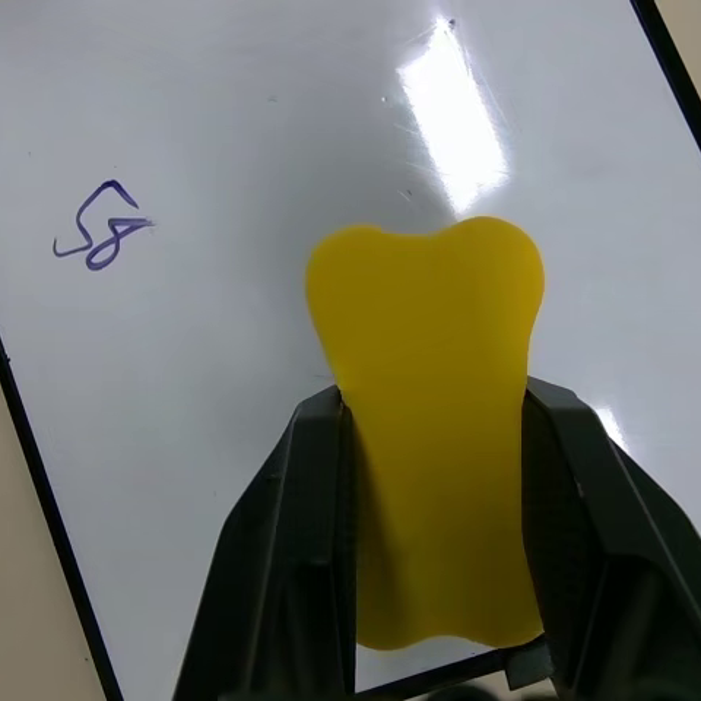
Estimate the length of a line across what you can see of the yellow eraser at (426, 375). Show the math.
Real size ≈ 5.9 cm
Opposite edges: (423, 235), (433, 634)
Size in the image = √((433 − 423)² + (634 − 235)²) = 399 px
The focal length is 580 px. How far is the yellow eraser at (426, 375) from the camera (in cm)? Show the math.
Depth = focal length × real size ÷ size in the image = 580 × 5.9 ÷ 399 = 8.6 cm
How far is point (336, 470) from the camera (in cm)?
6.9
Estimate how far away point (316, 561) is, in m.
0.061
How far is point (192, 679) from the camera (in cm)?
5.4
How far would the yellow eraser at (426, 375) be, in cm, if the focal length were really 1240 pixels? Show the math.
Depth = focal length × real size ÷ size in the image = 1240 × 5.9 ÷ 399 = 18.3 cm
